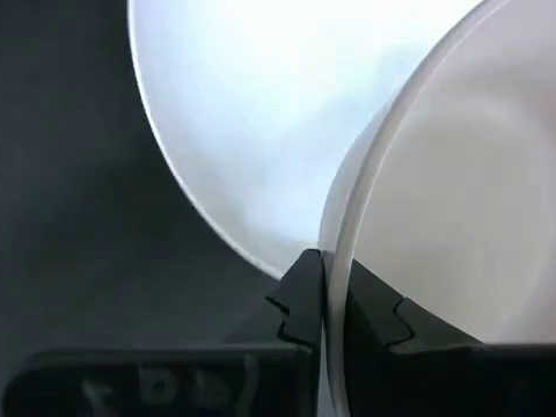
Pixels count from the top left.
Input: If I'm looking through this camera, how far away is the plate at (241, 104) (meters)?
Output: 0.195
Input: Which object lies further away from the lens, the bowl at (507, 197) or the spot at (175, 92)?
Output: spot at (175, 92)
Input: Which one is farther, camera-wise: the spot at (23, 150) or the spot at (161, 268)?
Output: spot at (161, 268)
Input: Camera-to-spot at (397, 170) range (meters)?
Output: 0.122
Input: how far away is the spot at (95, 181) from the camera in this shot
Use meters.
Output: 0.174
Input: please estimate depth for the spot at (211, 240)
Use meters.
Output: 0.198
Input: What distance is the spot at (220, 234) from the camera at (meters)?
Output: 0.171
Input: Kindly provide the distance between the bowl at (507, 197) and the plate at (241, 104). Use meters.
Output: 0.130
